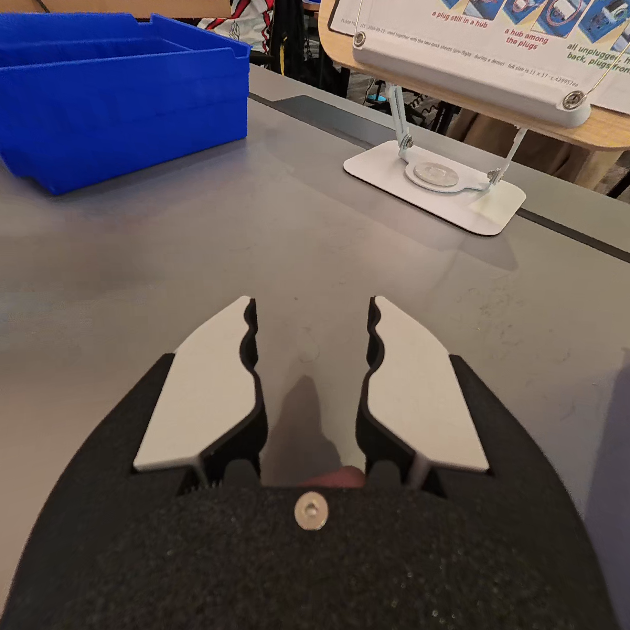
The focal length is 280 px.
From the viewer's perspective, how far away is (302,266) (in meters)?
0.261

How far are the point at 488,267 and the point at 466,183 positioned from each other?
0.168m

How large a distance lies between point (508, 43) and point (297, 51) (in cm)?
138.1

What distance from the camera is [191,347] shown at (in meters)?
0.093

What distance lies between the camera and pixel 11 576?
118 millimetres

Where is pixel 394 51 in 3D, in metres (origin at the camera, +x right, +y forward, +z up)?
(0.071, 0.252, 0.236)

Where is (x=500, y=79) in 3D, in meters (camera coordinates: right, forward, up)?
(0.146, 0.221, 0.185)

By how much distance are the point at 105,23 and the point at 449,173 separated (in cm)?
51.4

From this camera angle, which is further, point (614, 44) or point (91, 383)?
point (614, 44)

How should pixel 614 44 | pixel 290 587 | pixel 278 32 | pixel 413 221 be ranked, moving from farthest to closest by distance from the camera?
1. pixel 278 32
2. pixel 413 221
3. pixel 614 44
4. pixel 290 587

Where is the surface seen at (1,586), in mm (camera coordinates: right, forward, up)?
(-134, 116, -116)

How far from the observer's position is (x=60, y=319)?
0.200 metres

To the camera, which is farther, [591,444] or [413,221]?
[413,221]

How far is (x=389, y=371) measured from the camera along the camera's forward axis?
0.084m

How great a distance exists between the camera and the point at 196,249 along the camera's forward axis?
0.262 m

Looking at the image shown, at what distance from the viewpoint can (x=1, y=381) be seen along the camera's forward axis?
0.169 metres

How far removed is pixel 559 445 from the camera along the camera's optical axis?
0.179 metres

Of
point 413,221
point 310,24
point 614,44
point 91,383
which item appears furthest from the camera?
point 310,24

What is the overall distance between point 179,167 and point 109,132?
0.246 feet

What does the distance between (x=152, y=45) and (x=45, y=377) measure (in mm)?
525

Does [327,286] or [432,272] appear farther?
[432,272]

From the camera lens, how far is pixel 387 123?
53.0cm

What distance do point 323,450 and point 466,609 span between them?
0.131 meters
